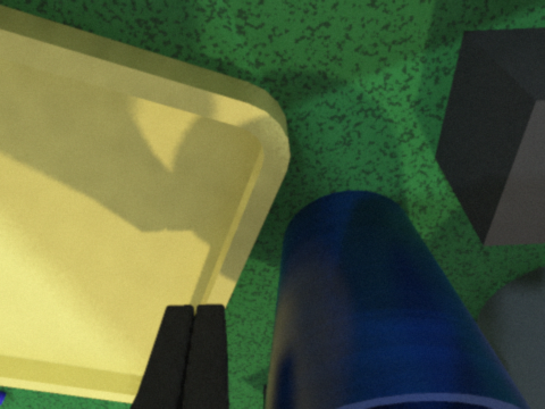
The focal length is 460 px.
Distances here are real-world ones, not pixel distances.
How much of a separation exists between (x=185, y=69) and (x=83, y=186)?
54 millimetres

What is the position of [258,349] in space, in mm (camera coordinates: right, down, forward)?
(-7, 67, 212)

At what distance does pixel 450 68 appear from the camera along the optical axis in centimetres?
12.9

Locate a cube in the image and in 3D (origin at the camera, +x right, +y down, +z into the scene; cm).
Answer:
[543, 134], at (5.6, -1.5, 9.6)

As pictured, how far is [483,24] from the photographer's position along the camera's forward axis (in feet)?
0.399

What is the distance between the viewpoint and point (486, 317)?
7.60 inches

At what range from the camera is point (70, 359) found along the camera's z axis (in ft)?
0.680

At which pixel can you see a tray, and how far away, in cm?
(69, 197), 14.9 cm

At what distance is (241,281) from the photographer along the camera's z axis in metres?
0.182

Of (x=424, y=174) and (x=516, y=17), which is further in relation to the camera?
(x=424, y=174)

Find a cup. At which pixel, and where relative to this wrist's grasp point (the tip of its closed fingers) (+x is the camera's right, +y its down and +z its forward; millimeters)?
(374, 318), offset (45, -10, -28)

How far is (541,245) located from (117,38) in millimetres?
164

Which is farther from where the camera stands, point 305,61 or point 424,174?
point 424,174

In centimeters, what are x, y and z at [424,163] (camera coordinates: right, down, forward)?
(4.9, -1.3, 14.9)

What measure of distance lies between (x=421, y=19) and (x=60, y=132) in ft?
0.345

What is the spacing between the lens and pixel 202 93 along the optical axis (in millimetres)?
117

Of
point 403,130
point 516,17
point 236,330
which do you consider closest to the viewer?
point 516,17

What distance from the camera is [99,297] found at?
181mm

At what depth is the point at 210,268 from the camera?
173mm

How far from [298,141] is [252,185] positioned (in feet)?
0.065
